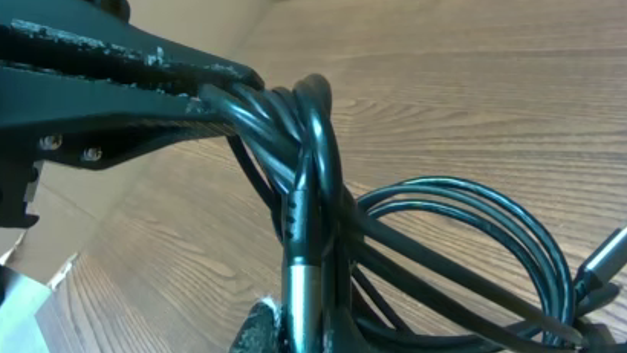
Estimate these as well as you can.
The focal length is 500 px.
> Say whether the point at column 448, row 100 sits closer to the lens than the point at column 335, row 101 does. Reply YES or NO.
YES.
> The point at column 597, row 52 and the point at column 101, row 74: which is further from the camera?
The point at column 597, row 52.
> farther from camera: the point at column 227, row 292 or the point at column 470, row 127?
The point at column 227, row 292.
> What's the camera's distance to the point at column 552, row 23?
54.8 cm.
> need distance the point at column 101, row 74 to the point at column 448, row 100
49.4 cm.
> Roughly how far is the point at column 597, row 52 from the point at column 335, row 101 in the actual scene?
34.7 cm.
